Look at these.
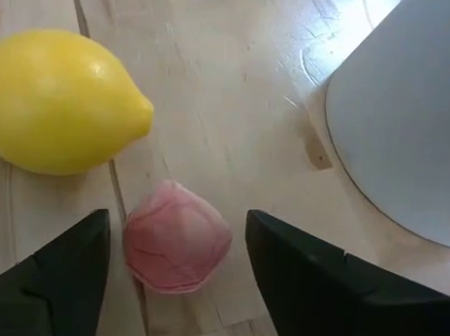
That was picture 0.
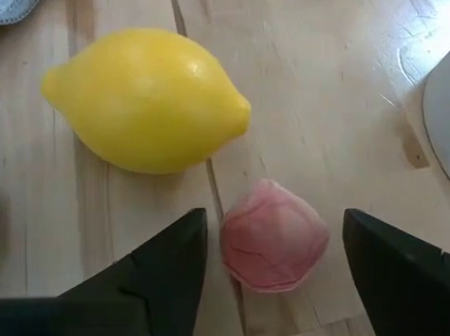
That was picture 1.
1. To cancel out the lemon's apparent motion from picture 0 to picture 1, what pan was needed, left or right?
Right
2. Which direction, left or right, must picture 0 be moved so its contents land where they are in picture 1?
Right
